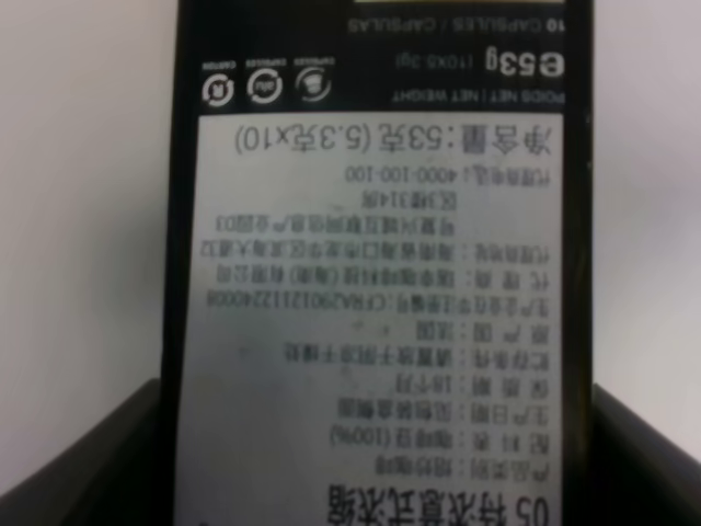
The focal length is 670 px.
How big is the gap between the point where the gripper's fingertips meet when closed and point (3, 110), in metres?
0.117

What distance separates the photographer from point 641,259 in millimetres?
171

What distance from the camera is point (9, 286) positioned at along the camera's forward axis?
0.532 feet

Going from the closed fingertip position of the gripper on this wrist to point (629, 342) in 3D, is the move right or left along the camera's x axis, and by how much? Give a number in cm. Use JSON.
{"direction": "right", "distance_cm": 6.8}

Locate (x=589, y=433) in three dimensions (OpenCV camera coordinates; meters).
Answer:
(0.034, 0.025, 0.098)

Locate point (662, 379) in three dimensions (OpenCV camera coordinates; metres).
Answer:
(0.079, 0.030, 0.172)

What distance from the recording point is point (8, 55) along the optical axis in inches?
6.39

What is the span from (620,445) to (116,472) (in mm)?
71

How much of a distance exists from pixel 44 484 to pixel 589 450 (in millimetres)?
75

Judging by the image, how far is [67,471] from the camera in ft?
0.289

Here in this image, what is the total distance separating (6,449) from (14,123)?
0.258 ft

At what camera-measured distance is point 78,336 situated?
164 millimetres

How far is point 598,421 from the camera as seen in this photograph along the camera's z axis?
0.103m

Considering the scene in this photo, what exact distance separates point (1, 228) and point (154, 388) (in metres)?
0.078

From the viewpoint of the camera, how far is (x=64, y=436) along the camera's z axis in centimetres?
16.3

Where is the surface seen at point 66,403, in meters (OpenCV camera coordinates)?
(-0.070, 0.034, 0.163)

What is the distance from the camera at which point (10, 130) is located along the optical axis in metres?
0.162

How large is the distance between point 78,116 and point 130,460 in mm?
99

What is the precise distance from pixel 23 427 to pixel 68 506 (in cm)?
9.4

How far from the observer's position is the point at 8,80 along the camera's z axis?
16.2 centimetres
